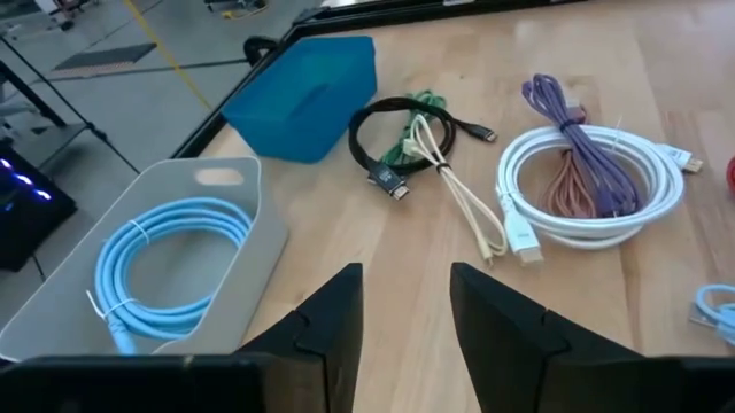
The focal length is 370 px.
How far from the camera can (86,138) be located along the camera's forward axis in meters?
2.76

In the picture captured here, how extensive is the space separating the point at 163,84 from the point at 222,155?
3.19 metres

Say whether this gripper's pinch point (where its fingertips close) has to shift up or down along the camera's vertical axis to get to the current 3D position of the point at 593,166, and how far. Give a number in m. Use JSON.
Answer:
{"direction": "up", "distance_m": 0.054}

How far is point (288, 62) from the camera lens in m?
0.51

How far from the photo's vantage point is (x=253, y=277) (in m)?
0.31

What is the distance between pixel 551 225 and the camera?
267mm

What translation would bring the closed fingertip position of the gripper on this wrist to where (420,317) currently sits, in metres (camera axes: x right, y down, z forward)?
(0.026, 0.059, 0.161)

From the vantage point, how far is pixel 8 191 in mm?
1918

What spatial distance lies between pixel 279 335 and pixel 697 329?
26.9 centimetres

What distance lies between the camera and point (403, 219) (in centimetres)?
33.9

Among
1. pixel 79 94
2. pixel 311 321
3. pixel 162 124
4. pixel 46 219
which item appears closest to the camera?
pixel 311 321

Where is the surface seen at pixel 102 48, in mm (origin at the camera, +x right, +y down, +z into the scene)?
(-3063, -1852, 4210)

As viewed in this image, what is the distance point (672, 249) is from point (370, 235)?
0.740ft

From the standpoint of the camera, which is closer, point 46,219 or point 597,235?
point 597,235

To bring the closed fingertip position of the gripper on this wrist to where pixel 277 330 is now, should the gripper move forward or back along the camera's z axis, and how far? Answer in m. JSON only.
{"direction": "back", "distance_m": 0.043}

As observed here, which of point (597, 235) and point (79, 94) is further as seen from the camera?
point (79, 94)

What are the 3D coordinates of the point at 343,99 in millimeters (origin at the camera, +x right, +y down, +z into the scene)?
(-31, -130, 435)

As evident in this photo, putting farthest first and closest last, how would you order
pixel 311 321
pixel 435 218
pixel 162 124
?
pixel 162 124 > pixel 435 218 > pixel 311 321

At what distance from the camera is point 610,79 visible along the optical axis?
39.9 centimetres

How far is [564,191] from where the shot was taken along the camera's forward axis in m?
0.31

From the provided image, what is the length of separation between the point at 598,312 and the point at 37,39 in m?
6.71

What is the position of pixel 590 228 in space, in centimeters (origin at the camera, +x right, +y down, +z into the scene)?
(15.2, 1.3, 25.5)

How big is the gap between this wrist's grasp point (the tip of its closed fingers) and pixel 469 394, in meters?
0.16

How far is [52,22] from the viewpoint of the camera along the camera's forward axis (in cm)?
490.9

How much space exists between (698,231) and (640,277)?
60 mm

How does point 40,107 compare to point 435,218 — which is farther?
point 40,107

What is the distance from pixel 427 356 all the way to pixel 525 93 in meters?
0.27
